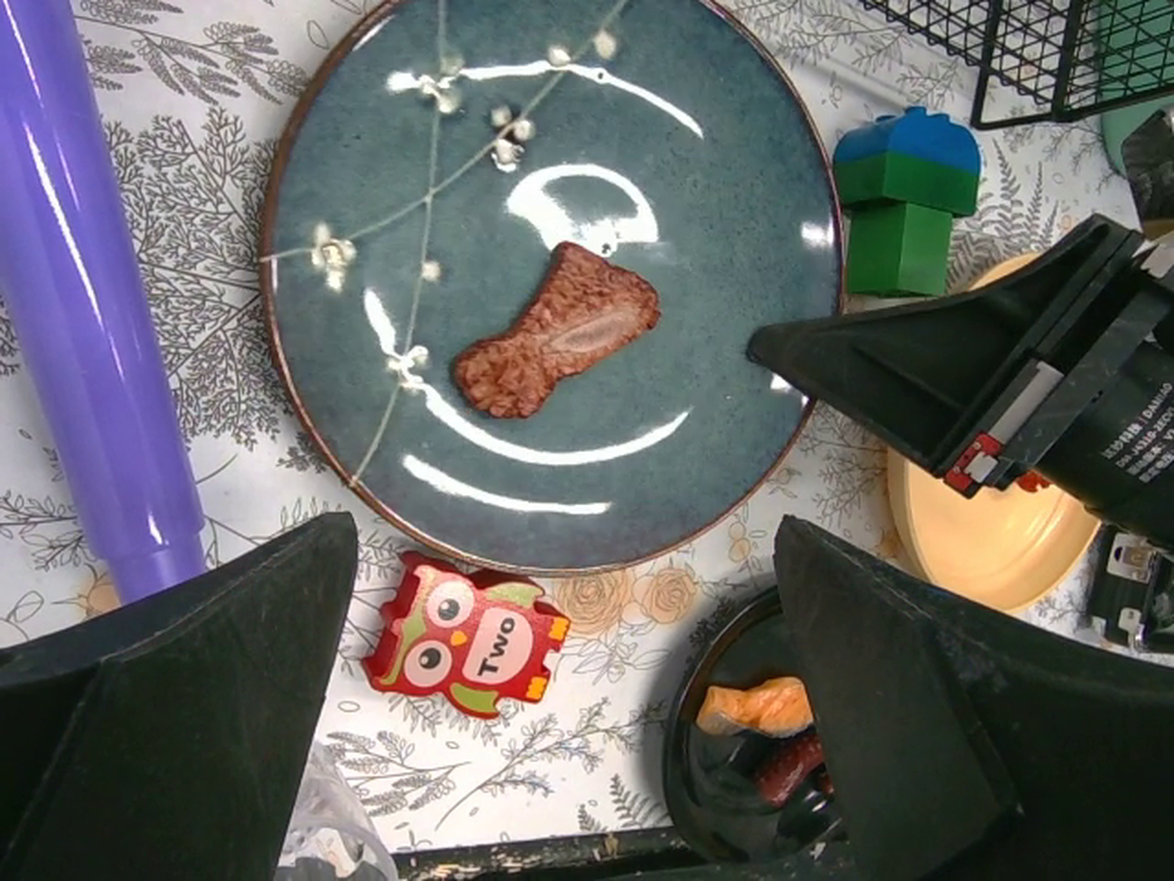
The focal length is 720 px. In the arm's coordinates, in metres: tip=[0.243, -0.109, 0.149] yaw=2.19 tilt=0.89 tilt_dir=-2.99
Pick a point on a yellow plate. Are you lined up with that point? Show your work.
Yellow plate: pixel (996, 549)
Where the gripper would land if lowered straight down: (402, 464)
Error right in the image ~ 0.350 m
Error up in the image ~ -0.071 m
Image right, in the arm's axes = (cos(yaw), sin(yaw)) = (cos(2.19), sin(2.19)) = (-0.580, 0.814)
Image up, in the arm's axes = (-sin(yaw), cos(yaw)) = (-0.814, -0.580)
Move = error right * image right + error up * image up = 0.350 * (-0.580, 0.814) + (-0.071) * (-0.814, -0.580) = (-0.145, 0.326) m
New position = tip + move = (0.243, -0.109) + (-0.145, 0.326) = (0.098, 0.217) m
Distance to move = sqrt((-0.145)**2 + 0.326**2) = 0.357 m
Lined up (within 0.02 m)? 0.357 >= 0.02, so no
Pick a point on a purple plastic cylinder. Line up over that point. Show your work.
Purple plastic cylinder: pixel (70, 285)
Where the gripper would land if lowered straight down: (402, 464)
Error right in the image ~ -0.093 m
Error up in the image ~ 0.055 m
Image right, in the arm's axes = (cos(yaw), sin(yaw)) = (cos(2.19), sin(2.19)) = (-0.580, 0.814)
Image up, in the arm's axes = (-sin(yaw), cos(yaw)) = (-0.814, -0.580)
Move = error right * image right + error up * image up = -0.093 * (-0.580, 0.814) + 0.055 * (-0.814, -0.580) = (0.009, -0.108) m
New position = tip + move = (0.243, -0.109) + (0.009, -0.108) = (0.252, -0.217) m
Distance to move = sqrt(0.009**2 + (-0.108)**2) = 0.108 m
Already lined up (within 0.02 m)? 0.108 >= 0.02, so no
